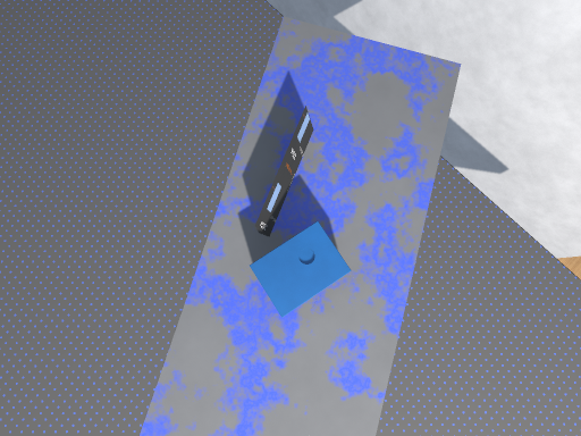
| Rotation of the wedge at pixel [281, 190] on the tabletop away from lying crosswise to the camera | 68° |
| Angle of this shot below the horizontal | 79° |
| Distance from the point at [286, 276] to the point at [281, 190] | 3.9 in |
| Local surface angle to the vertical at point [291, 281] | 90° |
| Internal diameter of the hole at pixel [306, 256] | 0.6 in |
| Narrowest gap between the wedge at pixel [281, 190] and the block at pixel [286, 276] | 0.7 in |
